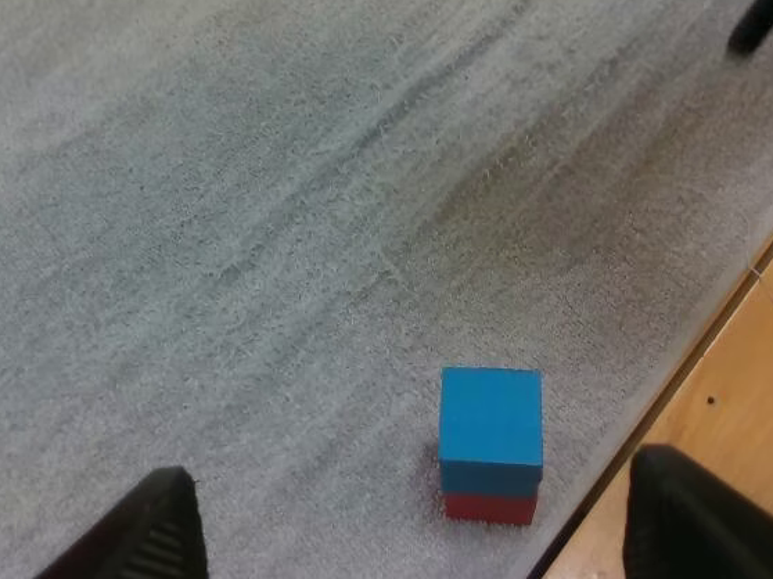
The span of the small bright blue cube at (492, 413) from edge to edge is 38 mm.
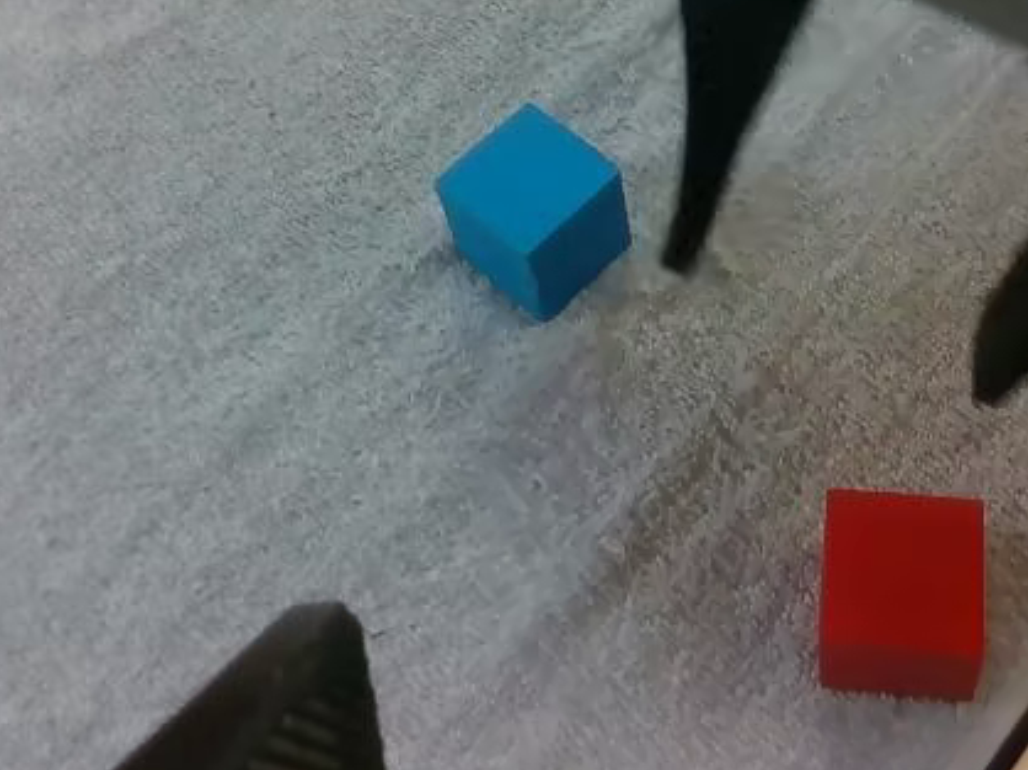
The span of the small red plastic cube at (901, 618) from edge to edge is 35 mm.
